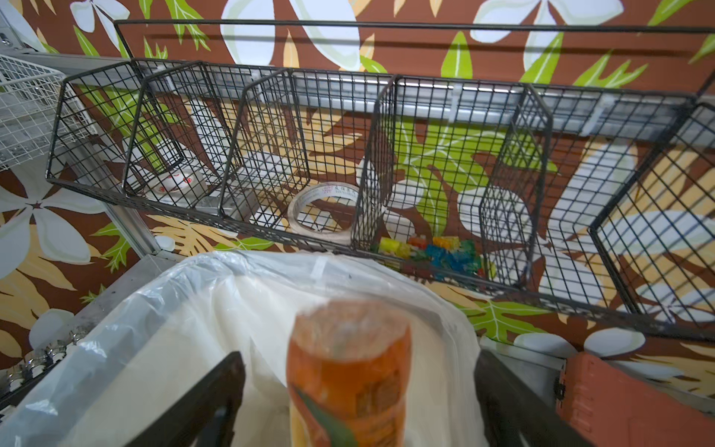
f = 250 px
Distance of point column 263, row 347 from the lens in metres?

0.260 metres

Point column 250, row 261 or point column 206, row 86: which one is nearer the camera?

point column 250, row 261

Tell me the distance from the camera to point column 68, row 57. Give it in metres.

0.356 metres

Estimate depth: point column 294, row 259. Give it in metres.

0.203 metres

Depth reading at point column 186, row 381 in metres?

0.214 metres

What's the distance from my viewpoint to point column 75, row 196 in metres?

0.509 metres

How far would I have to move to get from point column 68, row 57 to point column 250, row 261 in a straight line in metres?

0.429 metres

